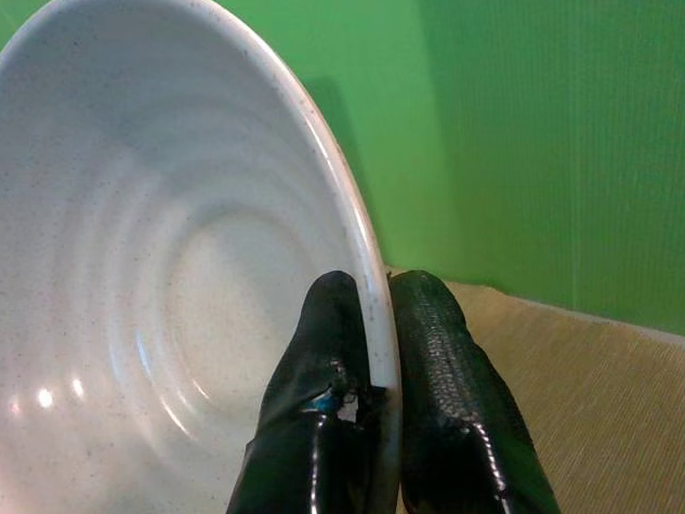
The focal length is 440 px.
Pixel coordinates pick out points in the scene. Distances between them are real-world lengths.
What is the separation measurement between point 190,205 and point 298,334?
0.261ft

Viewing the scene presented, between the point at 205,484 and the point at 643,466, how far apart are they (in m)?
0.214

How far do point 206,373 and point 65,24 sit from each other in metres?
0.106

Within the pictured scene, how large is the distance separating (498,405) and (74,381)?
15.0 centimetres

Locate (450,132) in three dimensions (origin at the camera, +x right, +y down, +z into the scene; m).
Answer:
(0.072, -0.082, 0.287)

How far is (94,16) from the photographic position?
10.3cm

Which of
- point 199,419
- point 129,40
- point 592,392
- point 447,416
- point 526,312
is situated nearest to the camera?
point 447,416

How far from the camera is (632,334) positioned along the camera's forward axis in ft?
0.928

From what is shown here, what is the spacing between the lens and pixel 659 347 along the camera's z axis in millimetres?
270

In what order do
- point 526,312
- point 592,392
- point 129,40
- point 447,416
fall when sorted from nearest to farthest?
point 447,416, point 129,40, point 592,392, point 526,312

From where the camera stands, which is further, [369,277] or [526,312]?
[526,312]

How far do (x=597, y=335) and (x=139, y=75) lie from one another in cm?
30.2

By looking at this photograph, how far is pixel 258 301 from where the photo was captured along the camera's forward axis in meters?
0.130

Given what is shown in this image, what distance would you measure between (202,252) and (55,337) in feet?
0.212

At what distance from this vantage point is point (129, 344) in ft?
0.500

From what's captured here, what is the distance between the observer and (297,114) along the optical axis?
0.229 ft

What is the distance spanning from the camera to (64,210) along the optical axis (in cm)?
14.3

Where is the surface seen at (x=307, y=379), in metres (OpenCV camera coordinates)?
(-0.005, 0.018, 0.064)

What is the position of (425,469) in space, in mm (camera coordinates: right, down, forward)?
(12, 29, 61)

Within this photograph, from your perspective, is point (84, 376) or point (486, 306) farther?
point (486, 306)

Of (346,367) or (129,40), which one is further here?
(129,40)

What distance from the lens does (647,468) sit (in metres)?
0.220

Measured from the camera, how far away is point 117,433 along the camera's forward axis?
149mm
